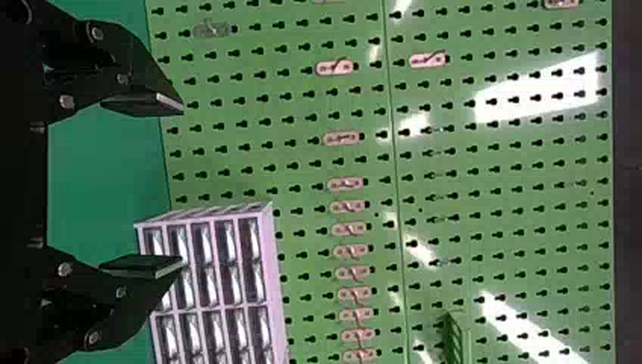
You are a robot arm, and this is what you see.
Query: Distance of pixel x=498, y=20 relative to pixel x=359, y=61, in centimeters? Tell me briefly.
Result: My estimate is 31.4 cm.
Query: What is the distance between the camera and pixel x=270, y=287, in centimeters? Tell me briefly.
Result: 59.4 cm.
Query: Please compare pixel x=236, y=331 and pixel x=361, y=119 and say which is nearer to the camera. Tell me briefly.
Result: Pixel x=236, y=331 is the nearer one.
